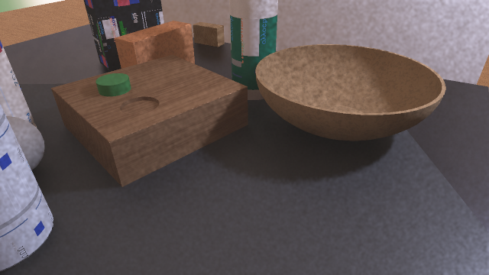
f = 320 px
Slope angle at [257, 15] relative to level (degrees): 90 deg
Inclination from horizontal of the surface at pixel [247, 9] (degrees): 90 deg
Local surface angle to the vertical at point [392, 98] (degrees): 51 deg
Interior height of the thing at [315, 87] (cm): 6.0 cm
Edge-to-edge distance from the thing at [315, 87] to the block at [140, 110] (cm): 1.1 cm
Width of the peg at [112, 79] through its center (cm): 3.3 cm
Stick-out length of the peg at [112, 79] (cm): 1.2 cm
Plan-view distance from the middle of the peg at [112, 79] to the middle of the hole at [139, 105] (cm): 5.1 cm
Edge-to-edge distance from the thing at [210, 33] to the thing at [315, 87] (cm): 23.4 cm
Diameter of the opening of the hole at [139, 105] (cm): 3.8 cm
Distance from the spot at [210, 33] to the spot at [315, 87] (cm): 28.3 cm
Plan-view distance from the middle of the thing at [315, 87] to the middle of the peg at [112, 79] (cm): 24.8 cm
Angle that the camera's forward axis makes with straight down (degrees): 57 deg
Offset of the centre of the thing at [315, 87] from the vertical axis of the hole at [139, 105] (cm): 21.7 cm
